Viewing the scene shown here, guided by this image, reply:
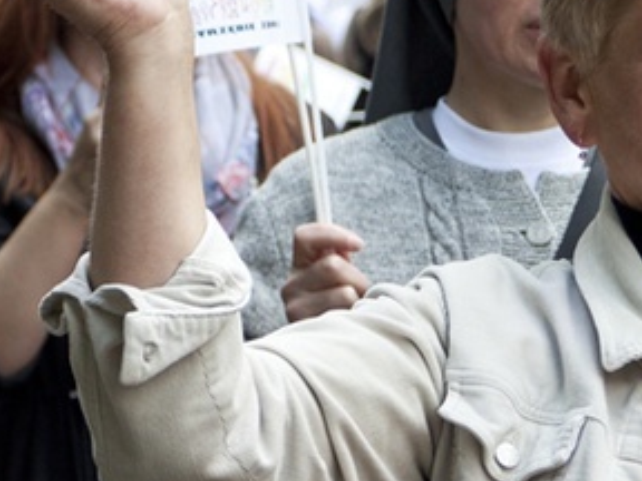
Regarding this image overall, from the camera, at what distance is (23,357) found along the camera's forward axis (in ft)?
14.0

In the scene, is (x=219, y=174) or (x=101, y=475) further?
(x=219, y=174)

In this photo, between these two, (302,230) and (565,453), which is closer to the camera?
(565,453)

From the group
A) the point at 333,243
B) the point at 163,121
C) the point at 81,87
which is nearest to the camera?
the point at 163,121

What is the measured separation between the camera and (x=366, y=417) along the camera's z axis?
2513 mm

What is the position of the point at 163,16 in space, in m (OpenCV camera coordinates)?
(-0.15, -0.21, 2.35)

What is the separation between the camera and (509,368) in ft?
8.42

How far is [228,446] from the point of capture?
92.0 inches

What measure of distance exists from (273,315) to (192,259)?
4.44 ft

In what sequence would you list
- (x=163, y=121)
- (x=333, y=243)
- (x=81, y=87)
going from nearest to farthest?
1. (x=163, y=121)
2. (x=333, y=243)
3. (x=81, y=87)

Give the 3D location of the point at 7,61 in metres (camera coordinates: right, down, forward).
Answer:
(-0.58, -0.33, 4.60)

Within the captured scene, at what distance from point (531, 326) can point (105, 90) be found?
1.81ft

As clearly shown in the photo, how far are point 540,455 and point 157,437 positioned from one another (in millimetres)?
417

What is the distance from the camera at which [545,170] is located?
3.63 m

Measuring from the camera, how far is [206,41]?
3.67 meters

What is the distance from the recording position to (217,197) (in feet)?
15.1

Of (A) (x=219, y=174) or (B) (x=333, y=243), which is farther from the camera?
(A) (x=219, y=174)

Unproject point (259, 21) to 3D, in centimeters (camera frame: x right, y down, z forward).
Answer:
(-9, -33, 371)

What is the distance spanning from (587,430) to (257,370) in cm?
34

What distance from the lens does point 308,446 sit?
2.46 m

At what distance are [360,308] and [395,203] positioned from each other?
3.20 ft

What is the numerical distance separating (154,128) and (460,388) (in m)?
0.45

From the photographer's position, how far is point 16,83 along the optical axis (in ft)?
15.1
